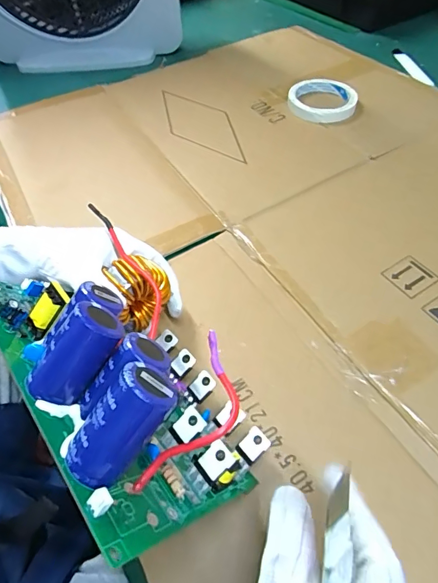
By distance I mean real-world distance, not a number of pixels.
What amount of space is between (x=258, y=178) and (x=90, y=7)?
47.1 cm

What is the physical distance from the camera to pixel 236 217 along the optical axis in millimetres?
443

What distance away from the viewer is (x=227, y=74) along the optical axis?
2.059ft

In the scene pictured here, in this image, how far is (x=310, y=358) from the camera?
1.140 ft

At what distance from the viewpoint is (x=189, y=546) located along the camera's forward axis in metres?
0.27

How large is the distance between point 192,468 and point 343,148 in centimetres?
42.5

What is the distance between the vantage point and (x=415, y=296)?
37.2cm

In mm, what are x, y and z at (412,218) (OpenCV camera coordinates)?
(203, -81, 430)

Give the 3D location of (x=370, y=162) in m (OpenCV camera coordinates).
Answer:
(0.186, -0.163, 0.492)

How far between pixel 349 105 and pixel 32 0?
57.4 centimetres

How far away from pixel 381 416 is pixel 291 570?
0.15 meters

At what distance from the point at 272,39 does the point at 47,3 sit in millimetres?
404

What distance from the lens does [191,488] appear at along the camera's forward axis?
0.24 m

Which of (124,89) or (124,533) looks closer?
(124,533)

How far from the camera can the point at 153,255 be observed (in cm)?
34.6

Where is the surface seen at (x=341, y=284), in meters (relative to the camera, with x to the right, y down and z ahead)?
(0.114, -0.009, 0.385)

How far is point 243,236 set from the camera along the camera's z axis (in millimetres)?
428

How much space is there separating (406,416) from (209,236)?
23.8cm

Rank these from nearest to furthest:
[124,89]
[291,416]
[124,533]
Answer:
[124,533] → [291,416] → [124,89]

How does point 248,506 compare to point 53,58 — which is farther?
point 53,58

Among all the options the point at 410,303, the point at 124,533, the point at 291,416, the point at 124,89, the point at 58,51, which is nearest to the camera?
the point at 124,533

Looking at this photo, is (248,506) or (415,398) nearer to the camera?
(248,506)

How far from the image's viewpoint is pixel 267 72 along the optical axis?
24.48 inches
